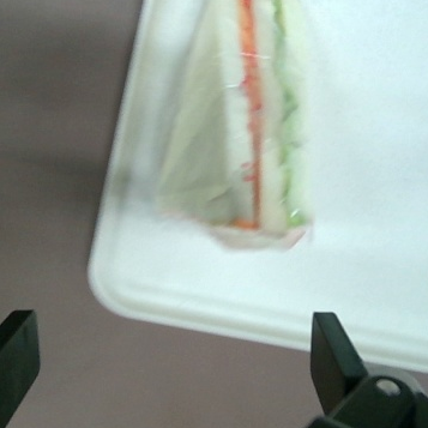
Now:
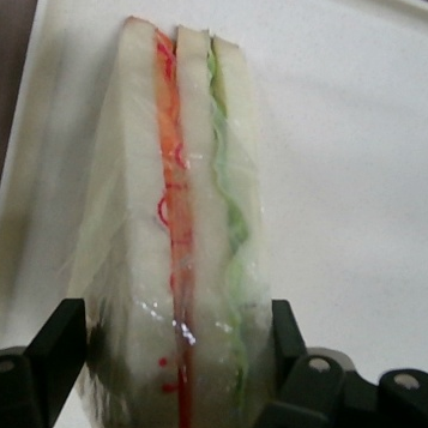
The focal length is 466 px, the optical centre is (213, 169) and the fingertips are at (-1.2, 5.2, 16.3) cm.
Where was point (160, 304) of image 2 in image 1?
[242, 136]
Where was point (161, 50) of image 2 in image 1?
out of view
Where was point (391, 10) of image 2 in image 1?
out of view
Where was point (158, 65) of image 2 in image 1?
[240, 0]
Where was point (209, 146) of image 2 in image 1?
[273, 53]
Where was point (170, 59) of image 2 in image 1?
out of view
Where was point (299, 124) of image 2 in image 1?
[336, 44]
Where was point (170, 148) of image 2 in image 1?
[248, 51]
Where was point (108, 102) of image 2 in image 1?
[205, 24]
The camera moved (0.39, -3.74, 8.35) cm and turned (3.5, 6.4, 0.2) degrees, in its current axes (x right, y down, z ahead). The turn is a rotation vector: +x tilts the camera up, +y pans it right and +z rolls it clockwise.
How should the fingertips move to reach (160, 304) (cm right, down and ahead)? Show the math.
Match in image 1: (242, 136)
Lens distortion: small
Without the rotation = (242, 136) rotated by (-3.5, -6.4, -0.2) degrees = (190, 165)
Shift in y = 165 − 304 = -139 px
Pixels from centre = 165 − 169 = -4 px
Depth = (focal length × move down − pixels from centre × move ahead) ÷ shift = (466 × (-3.74) − (-4) × 8.35) ÷ (-139) = (-1742.84 − (-33.4)) ÷ (-139) = -1709.44 ÷ (-139) = 12.3 cm
Right of the camera = (x − centre x) × depth ÷ focal length = (160 − 213) × 12.3 ÷ 466 = -1.4 cm
Down from the camera = (y − centre y) × depth ÷ focal length = (304 − 169) × 12.3 ÷ 466 = 3.6 cm
From the fingertips = (right, down, depth) − fingertips = (-1.4, 3.6, 12.3) − (-1.2, 5.2, 16.3) = (-0.2, -1.6, -4.0) cm
Would closing now pinch that exact spot? no
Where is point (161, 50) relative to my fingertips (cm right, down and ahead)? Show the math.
Match in image 1: out of view, so can't triangulate
Estimated depth ≈ 16.8 cm
Right of the camera = (x − centre x) × depth ÷ focal length = (161 − 213) × 16.8 ÷ 466 = -1.9 cm
Down from the camera = (y − centre y) × depth ÷ focal length = (50 − 169) × 16.8 ÷ 466 = -4.3 cm
From the fingertips = (right, down, depth) − fingertips = (-1.9, -4.3, 16.8) − (-1.2, 5.2, 16.3) = (-0.7, -9.5, 0.5) cm
Would closing now pinch that exact spot? no
